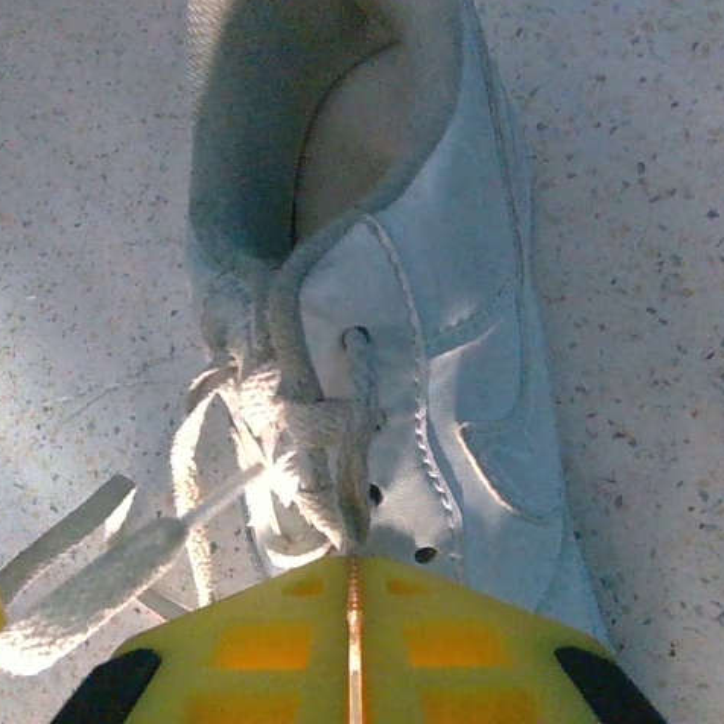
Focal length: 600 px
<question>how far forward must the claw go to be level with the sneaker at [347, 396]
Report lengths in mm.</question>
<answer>Around 13 mm.</answer>
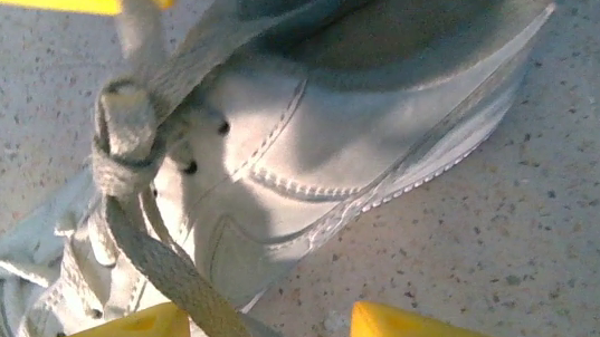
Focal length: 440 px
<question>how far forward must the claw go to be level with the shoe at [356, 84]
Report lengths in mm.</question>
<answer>Around 29 mm.</answer>
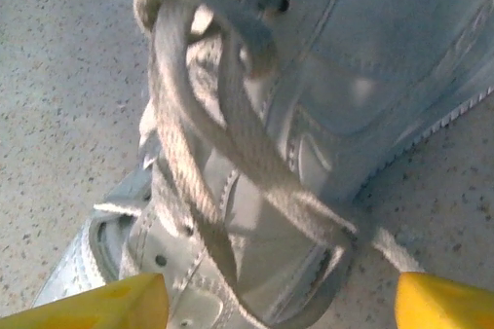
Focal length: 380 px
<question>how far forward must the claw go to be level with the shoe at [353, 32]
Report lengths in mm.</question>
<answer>Around 28 mm.</answer>
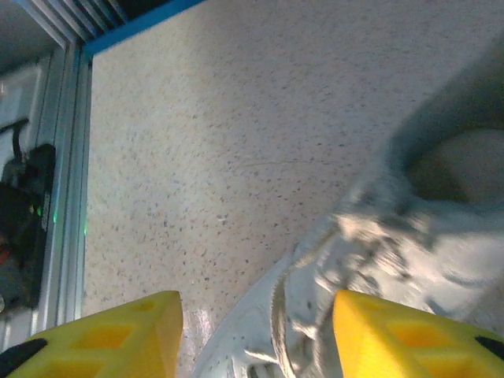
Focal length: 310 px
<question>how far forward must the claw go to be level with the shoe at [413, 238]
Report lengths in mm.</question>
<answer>Around 30 mm.</answer>
